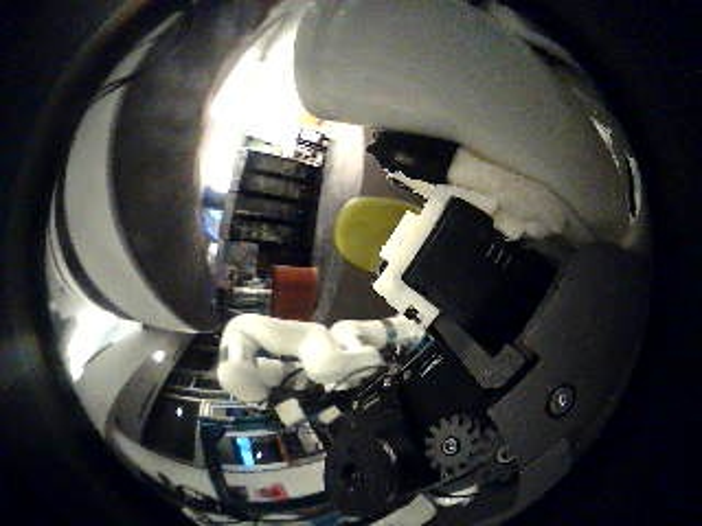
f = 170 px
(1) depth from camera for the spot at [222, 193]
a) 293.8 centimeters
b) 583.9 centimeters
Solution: a
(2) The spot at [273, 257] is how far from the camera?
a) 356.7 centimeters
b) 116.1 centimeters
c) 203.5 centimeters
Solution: a
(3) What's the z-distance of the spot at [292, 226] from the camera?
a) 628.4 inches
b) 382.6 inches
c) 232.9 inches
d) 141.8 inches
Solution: d
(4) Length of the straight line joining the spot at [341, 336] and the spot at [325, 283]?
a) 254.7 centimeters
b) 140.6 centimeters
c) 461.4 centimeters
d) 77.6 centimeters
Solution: a
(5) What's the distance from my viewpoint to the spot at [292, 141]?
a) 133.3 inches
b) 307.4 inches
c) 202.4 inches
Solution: a
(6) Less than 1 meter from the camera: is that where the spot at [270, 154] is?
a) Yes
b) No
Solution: b
